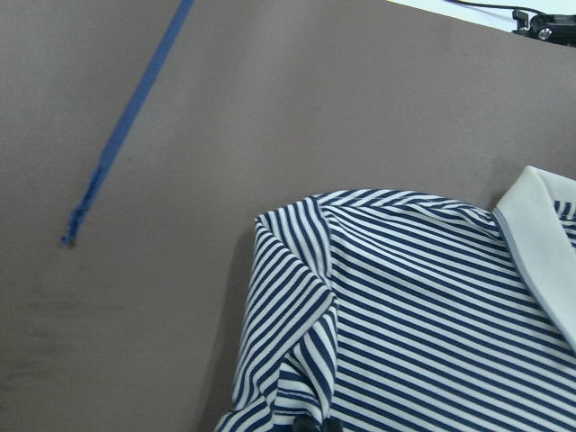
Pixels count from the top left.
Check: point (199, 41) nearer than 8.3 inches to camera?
no
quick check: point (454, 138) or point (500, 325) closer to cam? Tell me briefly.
Checking point (454, 138) against point (500, 325), the one with less depth is point (500, 325).
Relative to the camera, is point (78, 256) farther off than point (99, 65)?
no
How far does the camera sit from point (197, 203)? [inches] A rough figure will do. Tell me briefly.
The camera sees point (197, 203) at a depth of 10 inches.
